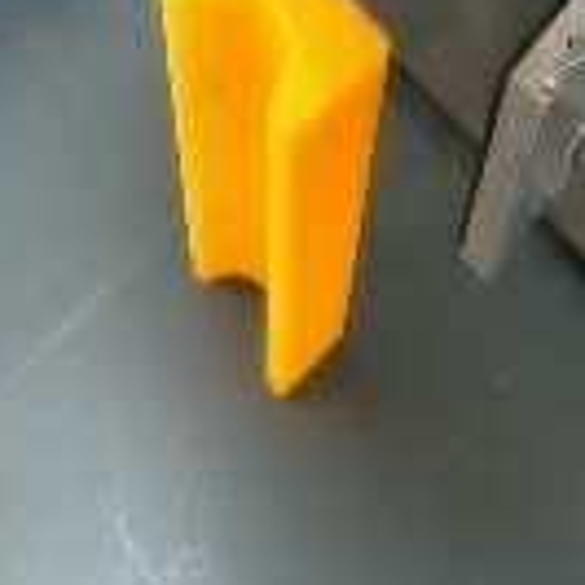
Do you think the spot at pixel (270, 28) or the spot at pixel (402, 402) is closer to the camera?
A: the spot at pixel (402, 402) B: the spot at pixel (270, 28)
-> B
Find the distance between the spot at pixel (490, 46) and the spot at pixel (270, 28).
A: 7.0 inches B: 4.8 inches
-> B
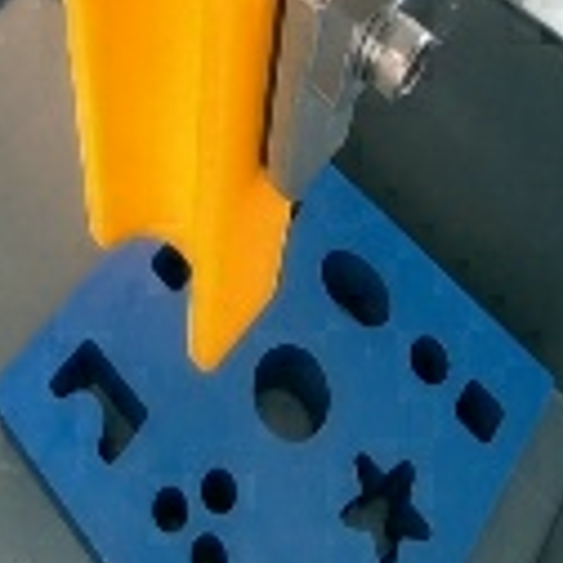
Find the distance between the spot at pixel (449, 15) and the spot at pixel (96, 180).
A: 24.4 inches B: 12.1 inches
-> B
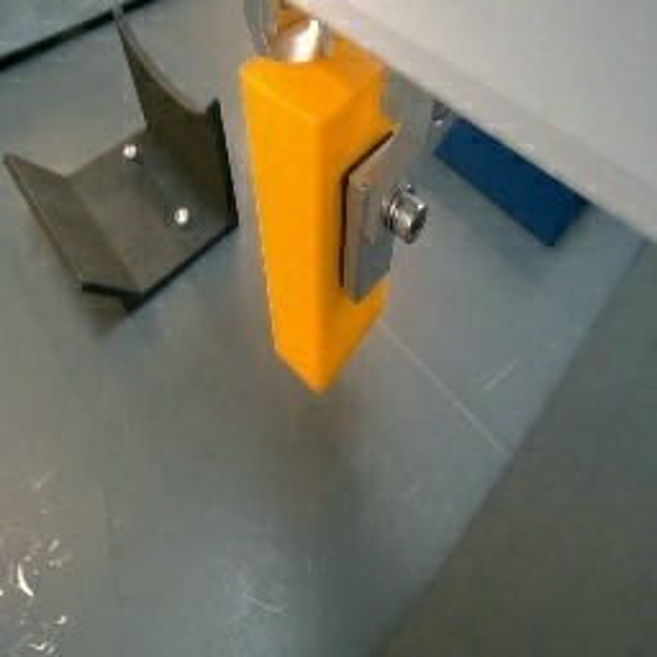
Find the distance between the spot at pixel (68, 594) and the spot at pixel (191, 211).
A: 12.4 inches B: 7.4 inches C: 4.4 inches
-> B
